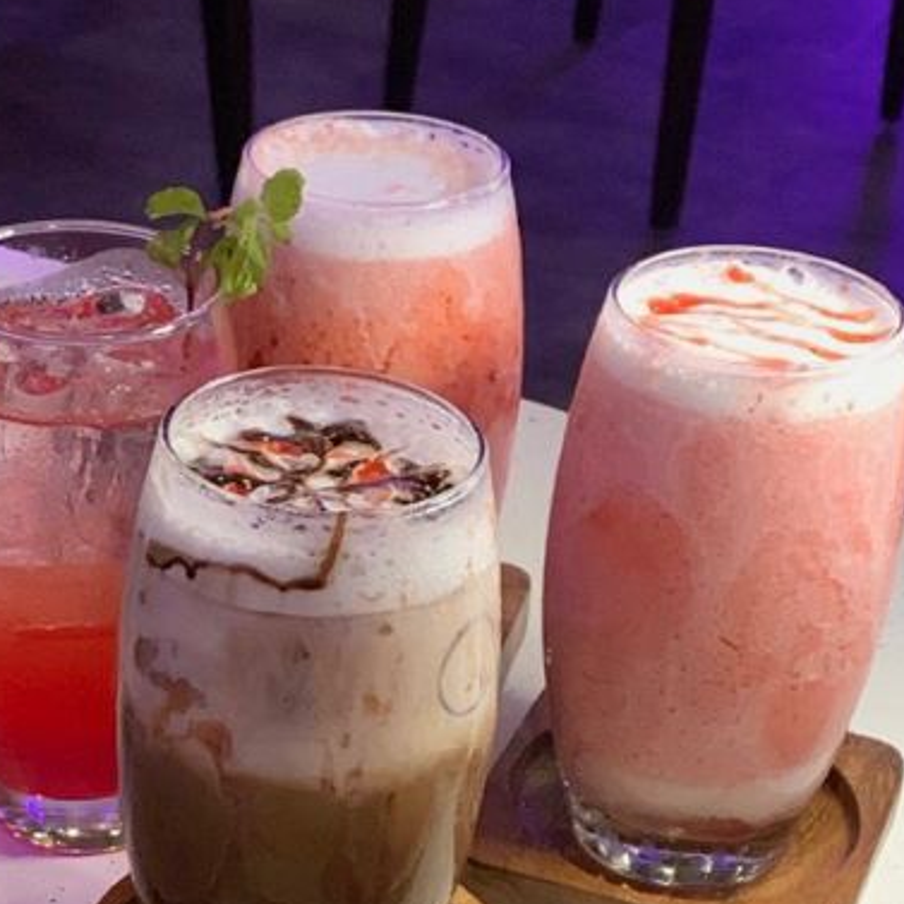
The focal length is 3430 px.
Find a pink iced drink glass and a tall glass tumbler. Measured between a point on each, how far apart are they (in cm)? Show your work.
Pink iced drink glass: pixel (718, 552), depth ≈ 77.9 cm
Tall glass tumbler: pixel (305, 701), depth ≈ 71.2 cm
Difference in the image plane ≈ 10.1 cm
Depth difference = 77.9 - 71.2 = 6.7 cm
Total distance = √(difference in the image plane² + depth difference²) = √(10.1² + 6.7²) = 12.1 cm
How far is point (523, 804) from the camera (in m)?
0.864
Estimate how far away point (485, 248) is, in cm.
84.0
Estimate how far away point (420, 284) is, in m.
0.832
